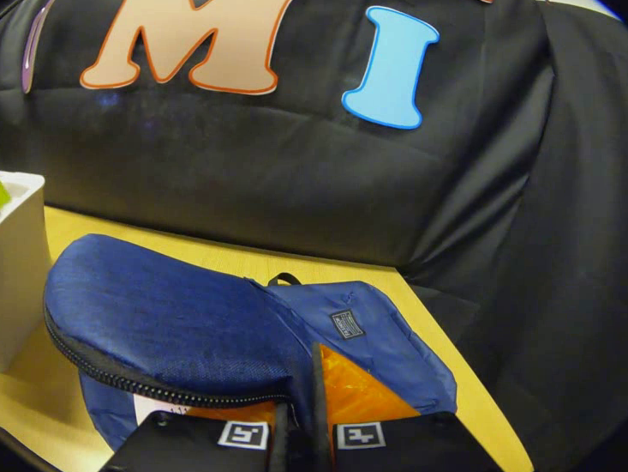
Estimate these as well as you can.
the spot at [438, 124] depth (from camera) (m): 0.481
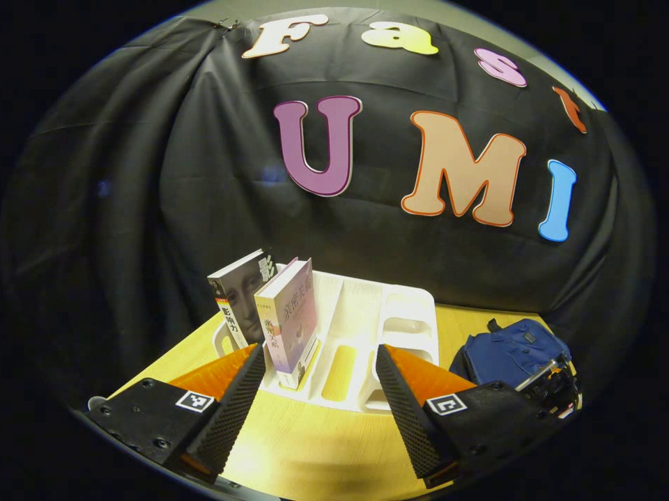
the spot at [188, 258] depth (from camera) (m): 0.599
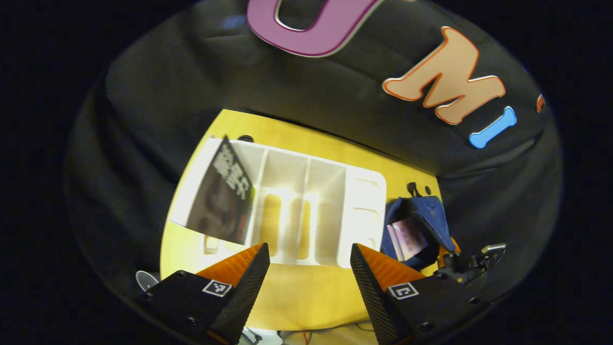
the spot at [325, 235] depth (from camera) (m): 0.363
